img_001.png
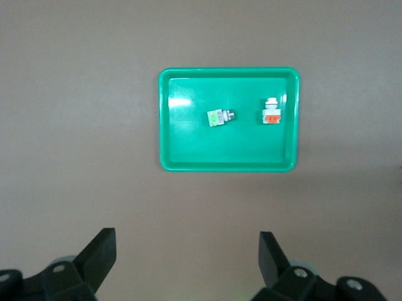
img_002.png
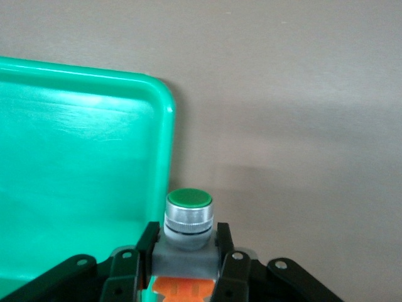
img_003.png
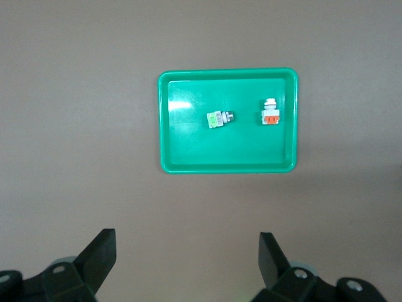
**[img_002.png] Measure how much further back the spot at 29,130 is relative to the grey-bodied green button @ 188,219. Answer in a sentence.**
My estimate is 10 cm.

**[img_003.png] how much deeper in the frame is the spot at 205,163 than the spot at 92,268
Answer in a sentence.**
It's 52 cm farther away.

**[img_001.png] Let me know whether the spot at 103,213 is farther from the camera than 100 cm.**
nope

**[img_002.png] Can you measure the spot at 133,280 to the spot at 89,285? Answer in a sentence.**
The distance is about 3 cm.

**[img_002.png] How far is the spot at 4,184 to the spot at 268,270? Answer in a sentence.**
The distance is about 27 cm.

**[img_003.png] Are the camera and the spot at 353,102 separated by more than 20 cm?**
yep

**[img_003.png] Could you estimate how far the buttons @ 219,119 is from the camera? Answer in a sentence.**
It's 59 cm away.

